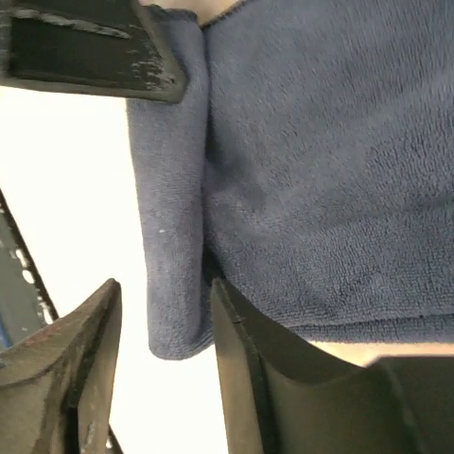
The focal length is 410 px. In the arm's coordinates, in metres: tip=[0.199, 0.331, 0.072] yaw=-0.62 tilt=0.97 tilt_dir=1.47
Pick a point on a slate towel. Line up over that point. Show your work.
Slate towel: pixel (358, 160)
Where the gripper would land: (245, 265)
Offset right in the image: about 0.050 m
Offset up in the image: about 0.048 m
Image right, in the arm's axes = (cos(yaw), sin(yaw)) = (cos(-0.62), sin(-0.62)) = (0.814, -0.581)
Image up, in the arm's axes = (-sin(yaw), cos(yaw)) = (0.581, 0.814)
Move = offset right * image right + offset up * image up = 0.050 * (0.814, -0.581) + 0.048 * (0.581, 0.814) = (0.069, 0.010) m
New position = tip + move = (0.199, 0.331) + (0.069, 0.010) = (0.268, 0.341) m
Length of the move = sqrt(0.069^2 + 0.010^2) = 0.070 m
Lined up before moving (within 0.02 m)? 0.070 >= 0.02, so no
